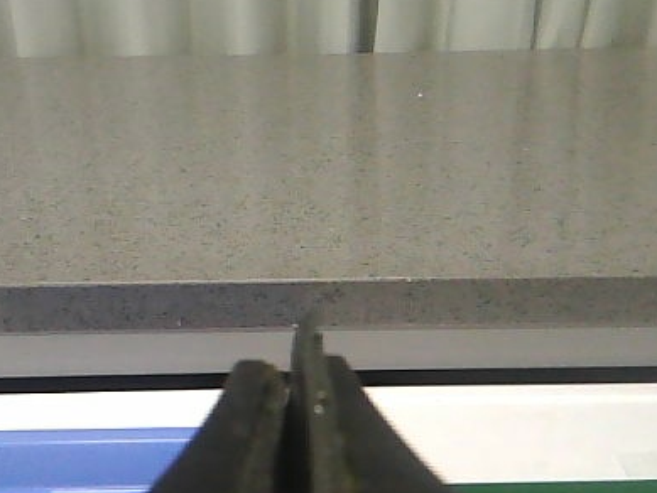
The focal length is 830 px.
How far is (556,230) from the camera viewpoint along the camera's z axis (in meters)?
0.667

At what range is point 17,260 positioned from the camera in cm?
61.3

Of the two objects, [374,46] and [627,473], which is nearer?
[627,473]

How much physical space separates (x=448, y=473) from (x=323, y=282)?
153 mm

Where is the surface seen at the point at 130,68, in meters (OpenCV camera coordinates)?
(-0.270, -0.244, 1.115)

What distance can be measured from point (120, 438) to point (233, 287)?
129 mm

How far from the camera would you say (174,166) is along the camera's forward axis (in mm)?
788

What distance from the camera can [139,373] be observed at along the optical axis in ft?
2.072

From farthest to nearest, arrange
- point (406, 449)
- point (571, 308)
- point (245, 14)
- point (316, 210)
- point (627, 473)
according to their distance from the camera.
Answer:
1. point (245, 14)
2. point (316, 210)
3. point (571, 308)
4. point (627, 473)
5. point (406, 449)

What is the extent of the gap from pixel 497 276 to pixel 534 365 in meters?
0.088

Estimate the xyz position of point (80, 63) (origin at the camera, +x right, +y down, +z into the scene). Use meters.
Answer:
(-0.347, -0.256, 1.138)

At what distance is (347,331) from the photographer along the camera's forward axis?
617mm

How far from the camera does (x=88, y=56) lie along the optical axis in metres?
1.167

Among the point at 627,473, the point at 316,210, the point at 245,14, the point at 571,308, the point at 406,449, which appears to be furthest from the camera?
the point at 245,14

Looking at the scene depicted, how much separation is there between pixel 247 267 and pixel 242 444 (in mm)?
518

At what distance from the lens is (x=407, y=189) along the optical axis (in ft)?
2.443

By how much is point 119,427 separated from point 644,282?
1.270ft

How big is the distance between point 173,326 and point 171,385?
2.18 inches

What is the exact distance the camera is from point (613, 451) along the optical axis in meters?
0.580

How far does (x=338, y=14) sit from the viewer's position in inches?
45.78

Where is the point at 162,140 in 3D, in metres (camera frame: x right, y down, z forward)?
(-0.172, -0.110, 0.851)

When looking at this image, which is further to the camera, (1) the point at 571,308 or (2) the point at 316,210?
(2) the point at 316,210

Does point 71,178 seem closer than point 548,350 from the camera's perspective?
No
